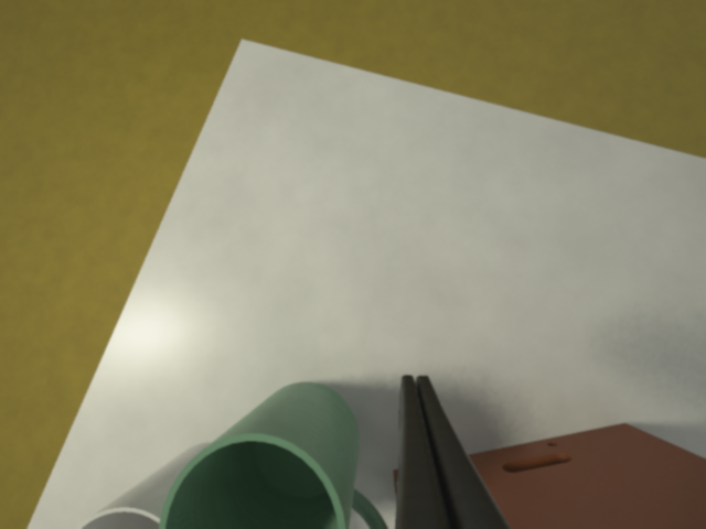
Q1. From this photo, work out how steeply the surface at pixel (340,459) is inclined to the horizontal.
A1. 90°

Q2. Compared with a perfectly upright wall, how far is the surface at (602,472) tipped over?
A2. 0°

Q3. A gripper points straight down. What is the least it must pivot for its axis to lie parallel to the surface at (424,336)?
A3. 90°

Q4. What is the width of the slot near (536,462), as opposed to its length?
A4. 0.5 in

